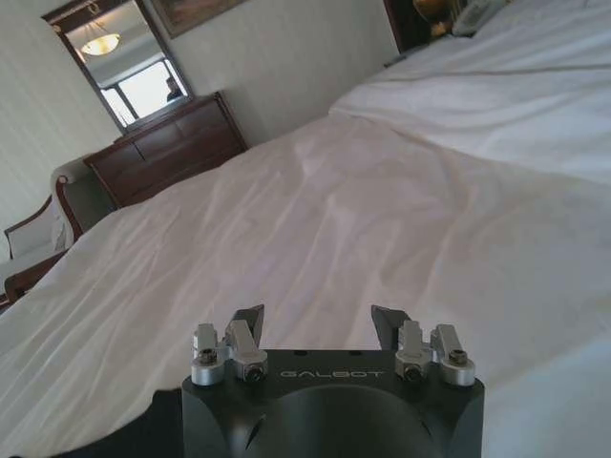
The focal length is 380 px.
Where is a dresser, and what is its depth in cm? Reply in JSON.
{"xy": [196, 137], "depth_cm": 283.7}
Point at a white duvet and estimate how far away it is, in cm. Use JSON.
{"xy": [446, 197], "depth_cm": 52.5}
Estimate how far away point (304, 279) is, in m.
0.505
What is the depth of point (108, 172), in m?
2.843
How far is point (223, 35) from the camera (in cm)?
301.0
